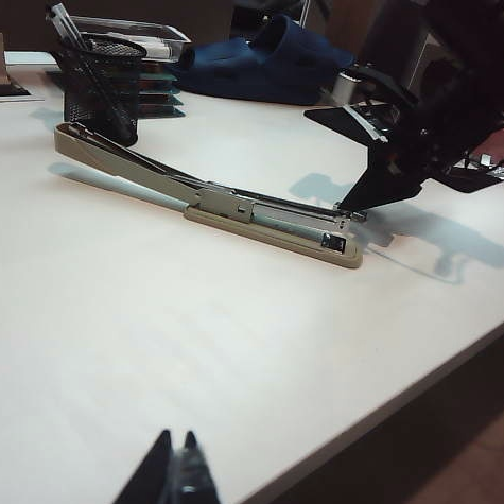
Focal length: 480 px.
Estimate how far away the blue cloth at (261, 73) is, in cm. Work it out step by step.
True size: about 12.9 cm
Opposite edges: (259, 101), (267, 23)
Size in pixels = sqrt((267 - 259)^2 + (101 - 23)^2) = 78 px
Distance from the camera = focal length * true size / size in pixels = 480 * 12.9 / 78 = 79.4 cm
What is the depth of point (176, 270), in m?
0.37
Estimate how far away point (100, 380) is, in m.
0.27
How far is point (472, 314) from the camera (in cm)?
38.6
